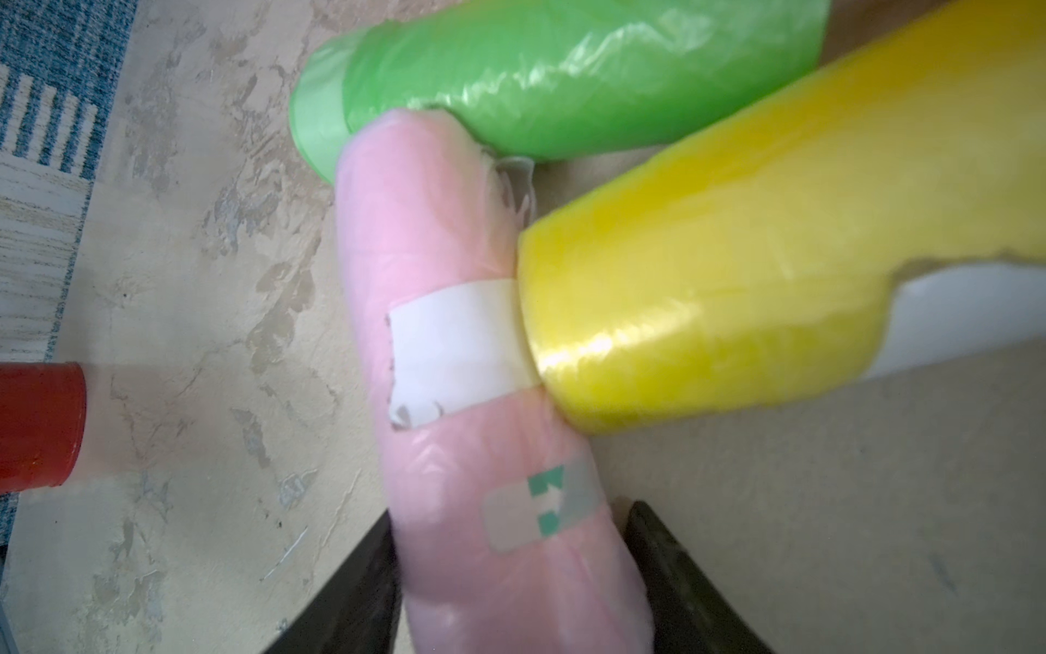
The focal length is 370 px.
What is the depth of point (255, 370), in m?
0.19
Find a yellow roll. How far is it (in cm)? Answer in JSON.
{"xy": [736, 254], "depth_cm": 5.9}
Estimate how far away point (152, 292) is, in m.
0.25
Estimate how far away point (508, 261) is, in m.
0.09
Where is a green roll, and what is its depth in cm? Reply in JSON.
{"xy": [565, 73], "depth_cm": 9.0}
